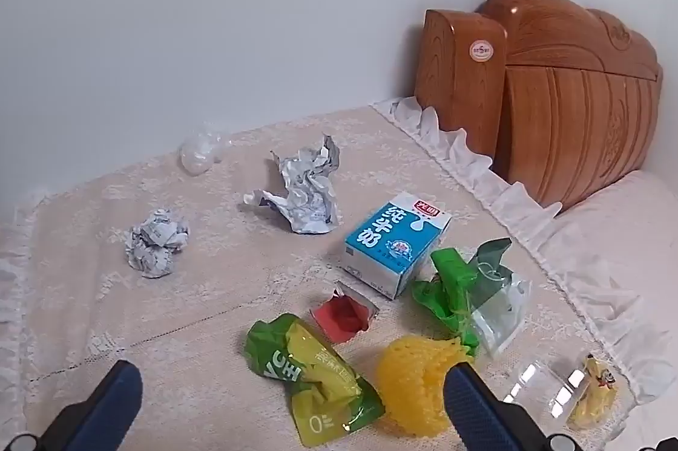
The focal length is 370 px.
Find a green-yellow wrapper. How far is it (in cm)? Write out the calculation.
Location: (334, 401)
Edges: (272, 321), (349, 433)
Size in the image = sqrt((349 - 272)**2 + (433 - 321)**2) = 136 px
Real size ~ 10.6 cm
Depth = focal length * real size / size in the image = 370 * 10.6 / 136 = 28.8 cm
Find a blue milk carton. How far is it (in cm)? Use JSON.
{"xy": [388, 248], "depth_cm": 32.8}
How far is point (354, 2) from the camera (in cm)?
44.9
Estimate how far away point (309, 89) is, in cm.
53.4
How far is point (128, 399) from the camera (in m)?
0.090
